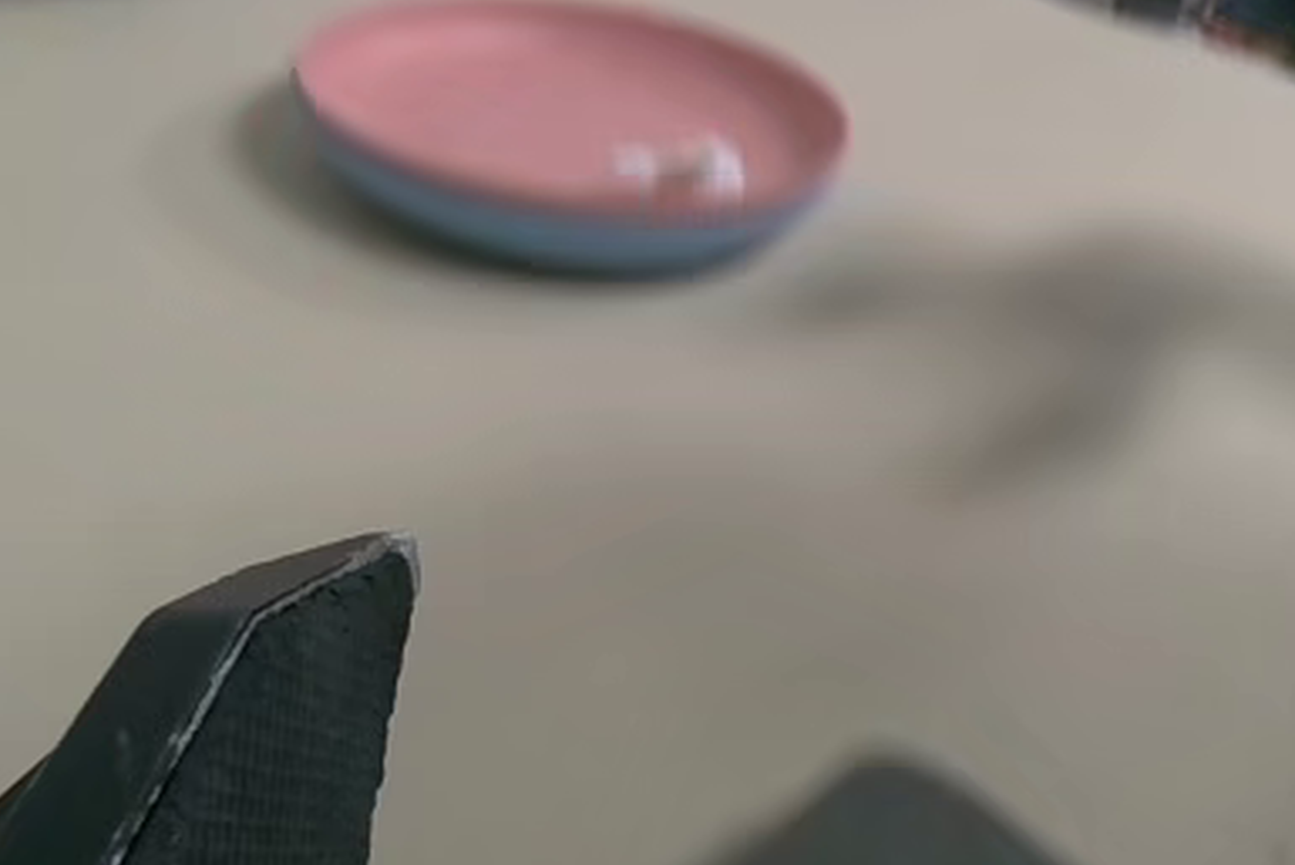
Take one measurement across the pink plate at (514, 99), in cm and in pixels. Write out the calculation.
True size ≈ 18.5 cm
Edges: (297, 68), (843, 146)
Size in the image = √((843 − 297)² + (146 − 68)²) = 552 px
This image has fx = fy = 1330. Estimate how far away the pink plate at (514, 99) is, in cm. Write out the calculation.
Depth = focal length × true size / size in the image = 1330 × 18.5 / 552 = 44.6 cm
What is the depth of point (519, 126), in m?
0.467
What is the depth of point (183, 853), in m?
0.065
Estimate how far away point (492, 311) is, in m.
0.374
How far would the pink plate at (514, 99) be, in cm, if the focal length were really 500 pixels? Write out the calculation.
Depth = focal length × true size / size in the image = 500 × 18.5 / 552 = 16.8 cm
